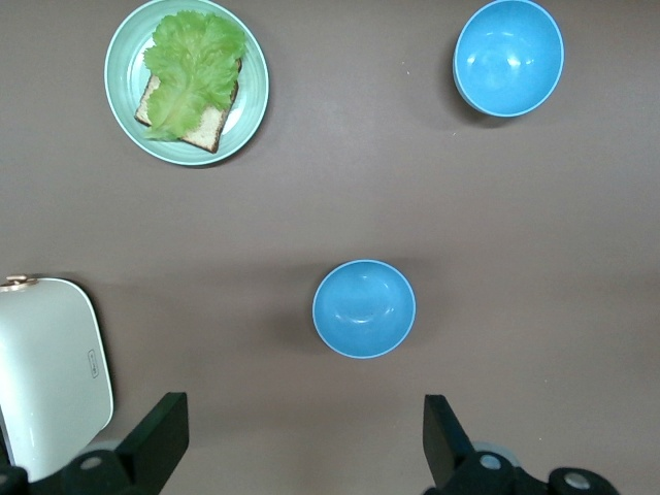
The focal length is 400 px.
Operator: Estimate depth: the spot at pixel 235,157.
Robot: Roughly 526 mm
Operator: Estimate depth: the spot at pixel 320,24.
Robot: Roughly 502 mm
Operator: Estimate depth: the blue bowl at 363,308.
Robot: Roughly 562 mm
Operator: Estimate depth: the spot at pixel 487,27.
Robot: Roughly 494 mm
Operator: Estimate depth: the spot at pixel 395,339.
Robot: Roughly 529 mm
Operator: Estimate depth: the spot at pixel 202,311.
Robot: Roughly 561 mm
